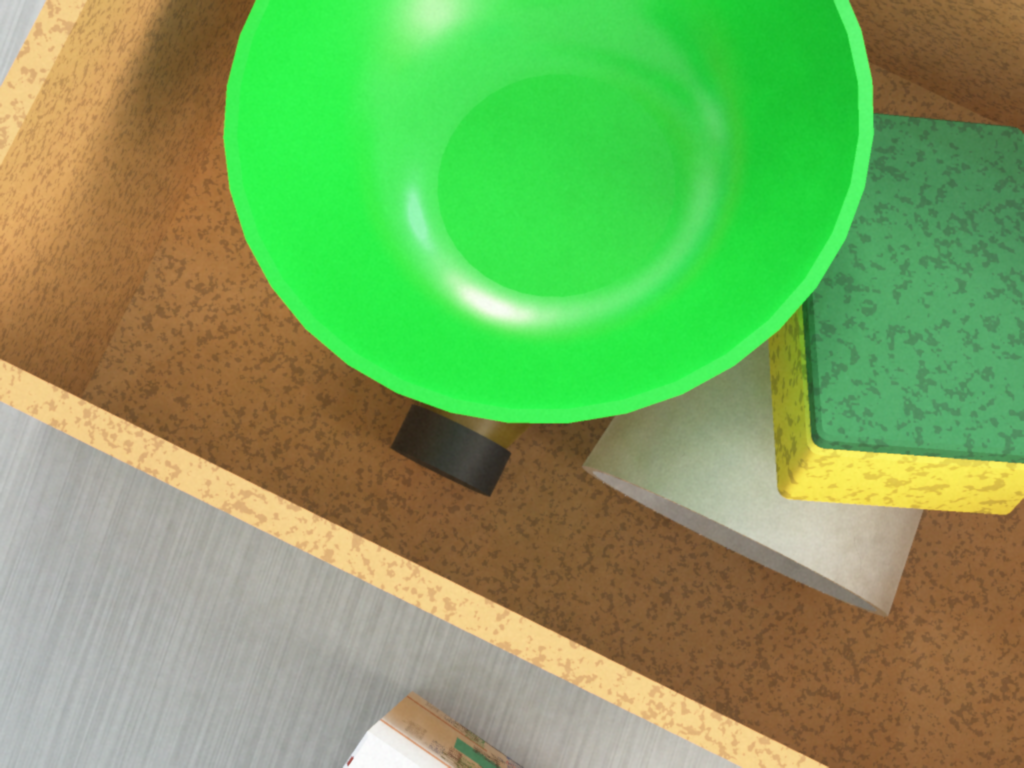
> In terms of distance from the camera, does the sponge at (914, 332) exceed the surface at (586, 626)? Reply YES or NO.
NO.
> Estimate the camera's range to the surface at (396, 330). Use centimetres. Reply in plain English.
The surface at (396, 330) sits about 48.5 centimetres away.
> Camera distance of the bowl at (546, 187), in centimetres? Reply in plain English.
Roughly 50.8 centimetres from the viewpoint.
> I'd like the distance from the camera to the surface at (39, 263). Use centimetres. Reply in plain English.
Looks like 49.9 centimetres.
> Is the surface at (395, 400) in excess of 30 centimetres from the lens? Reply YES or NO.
YES.
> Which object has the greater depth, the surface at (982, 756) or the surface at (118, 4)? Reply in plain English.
It would be the surface at (982, 756).
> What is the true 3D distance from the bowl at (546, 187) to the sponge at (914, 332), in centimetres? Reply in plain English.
I get 9.5 centimetres.
